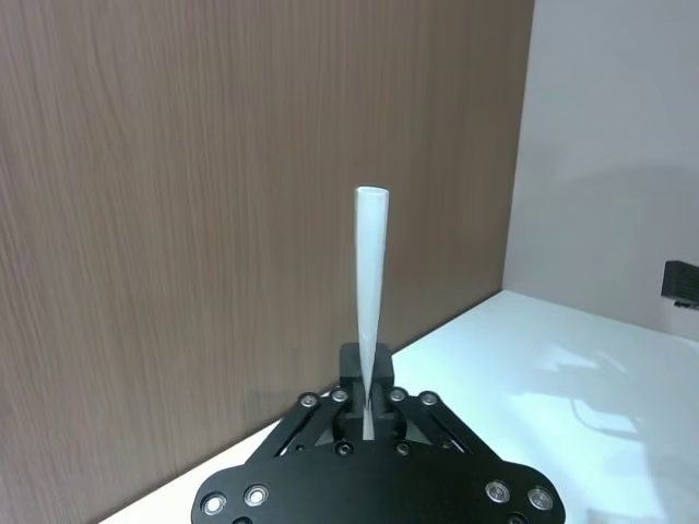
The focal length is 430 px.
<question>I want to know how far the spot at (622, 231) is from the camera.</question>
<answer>669 mm</answer>
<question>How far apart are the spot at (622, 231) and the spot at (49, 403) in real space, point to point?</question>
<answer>755 mm</answer>
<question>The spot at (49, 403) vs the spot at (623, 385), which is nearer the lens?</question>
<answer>the spot at (49, 403)</answer>
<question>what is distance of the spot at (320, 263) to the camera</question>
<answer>472 mm</answer>
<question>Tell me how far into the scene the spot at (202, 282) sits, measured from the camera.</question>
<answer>372 mm</answer>
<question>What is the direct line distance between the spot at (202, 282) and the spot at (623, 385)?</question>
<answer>523 mm</answer>
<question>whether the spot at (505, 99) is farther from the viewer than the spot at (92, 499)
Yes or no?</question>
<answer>yes</answer>
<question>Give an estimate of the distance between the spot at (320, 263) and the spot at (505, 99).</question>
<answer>431 mm</answer>
